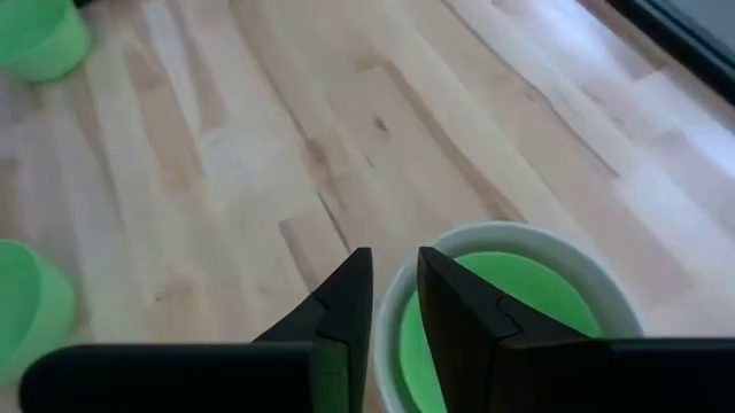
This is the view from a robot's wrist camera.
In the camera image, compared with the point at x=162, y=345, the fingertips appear higher.
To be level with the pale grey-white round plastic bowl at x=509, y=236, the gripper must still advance 12 centimetres.
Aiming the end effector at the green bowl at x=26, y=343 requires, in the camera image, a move down.
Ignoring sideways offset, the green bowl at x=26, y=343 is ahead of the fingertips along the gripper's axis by 12 centimetres.
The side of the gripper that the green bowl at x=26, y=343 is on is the left.
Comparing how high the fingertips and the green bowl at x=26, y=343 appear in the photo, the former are higher.
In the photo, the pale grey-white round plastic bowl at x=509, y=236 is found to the right of the gripper.
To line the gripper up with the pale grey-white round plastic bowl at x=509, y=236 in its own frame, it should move 8 centimetres to the right and 5 centimetres down.
